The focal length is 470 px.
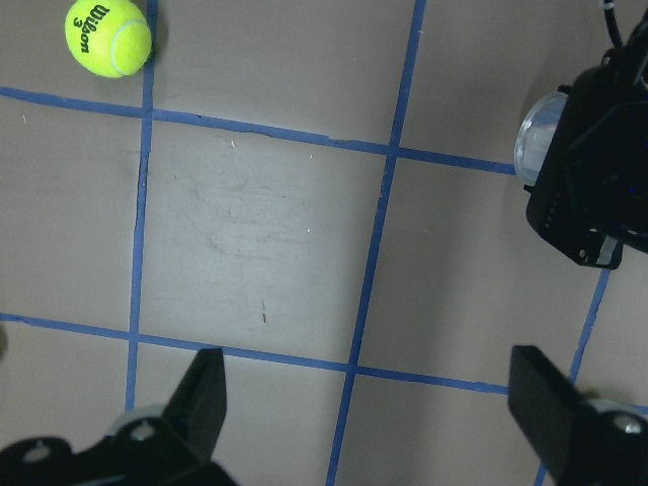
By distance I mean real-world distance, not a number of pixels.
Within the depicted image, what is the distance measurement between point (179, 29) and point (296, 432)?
0.44 metres

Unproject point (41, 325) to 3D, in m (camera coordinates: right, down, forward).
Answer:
(-0.311, 0.088, 0.511)

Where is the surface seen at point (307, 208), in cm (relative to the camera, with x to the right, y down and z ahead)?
(-2.0, -3.8, 48.3)

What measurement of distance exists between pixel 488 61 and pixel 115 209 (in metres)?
0.40

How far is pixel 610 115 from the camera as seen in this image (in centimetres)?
27.2

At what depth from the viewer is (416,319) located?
1.654ft

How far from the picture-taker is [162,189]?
0.48 metres

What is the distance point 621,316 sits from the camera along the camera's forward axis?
0.50m

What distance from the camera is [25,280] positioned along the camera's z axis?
19.70 inches

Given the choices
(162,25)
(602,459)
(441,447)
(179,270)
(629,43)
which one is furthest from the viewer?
(441,447)

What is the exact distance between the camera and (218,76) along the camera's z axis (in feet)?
1.50

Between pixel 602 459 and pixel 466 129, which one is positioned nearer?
pixel 602 459

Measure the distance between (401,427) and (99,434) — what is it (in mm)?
344

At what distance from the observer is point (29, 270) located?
1.635 ft

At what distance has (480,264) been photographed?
492 mm

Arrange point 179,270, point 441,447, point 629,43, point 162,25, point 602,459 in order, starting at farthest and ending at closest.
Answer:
point 441,447, point 179,270, point 162,25, point 629,43, point 602,459

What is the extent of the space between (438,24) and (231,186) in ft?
0.84

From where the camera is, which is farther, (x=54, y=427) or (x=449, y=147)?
(x=54, y=427)

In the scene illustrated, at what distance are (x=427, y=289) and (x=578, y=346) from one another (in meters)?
0.18

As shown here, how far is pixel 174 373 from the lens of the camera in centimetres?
52.0

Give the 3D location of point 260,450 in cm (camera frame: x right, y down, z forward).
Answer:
(-7.5, 23.4, 53.5)

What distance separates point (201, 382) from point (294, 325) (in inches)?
15.45

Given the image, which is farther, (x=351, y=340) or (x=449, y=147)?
(x=351, y=340)
